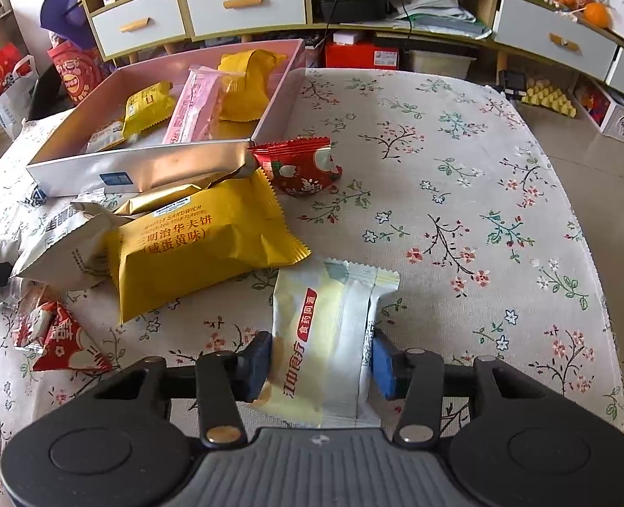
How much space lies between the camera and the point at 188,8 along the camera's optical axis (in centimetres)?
74.9

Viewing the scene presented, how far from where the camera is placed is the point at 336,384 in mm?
121

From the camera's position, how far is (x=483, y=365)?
8.0 cm

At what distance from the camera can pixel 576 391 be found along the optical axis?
0.430 feet

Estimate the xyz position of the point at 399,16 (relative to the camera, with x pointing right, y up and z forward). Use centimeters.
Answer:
(24.7, 69.1, 73.7)

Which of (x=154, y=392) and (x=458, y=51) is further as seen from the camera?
(x=458, y=51)

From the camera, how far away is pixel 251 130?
0.891 feet

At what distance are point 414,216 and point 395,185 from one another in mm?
30

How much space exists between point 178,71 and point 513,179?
15.06 inches

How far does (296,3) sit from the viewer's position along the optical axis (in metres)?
0.74

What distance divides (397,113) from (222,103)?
0.517 ft

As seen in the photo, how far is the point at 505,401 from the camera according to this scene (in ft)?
0.19

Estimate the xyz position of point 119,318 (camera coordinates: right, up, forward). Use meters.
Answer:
(-0.122, -0.040, 0.177)

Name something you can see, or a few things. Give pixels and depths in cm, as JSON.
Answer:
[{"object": "big yellow waffle pack", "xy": [198, 244], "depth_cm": 15.6}, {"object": "red candy bag", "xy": [301, 167], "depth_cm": 18.8}]

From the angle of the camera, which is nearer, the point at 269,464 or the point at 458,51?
the point at 269,464

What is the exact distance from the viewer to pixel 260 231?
16.2cm

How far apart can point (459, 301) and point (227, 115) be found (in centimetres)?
23.1

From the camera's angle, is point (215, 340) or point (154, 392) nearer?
point (154, 392)
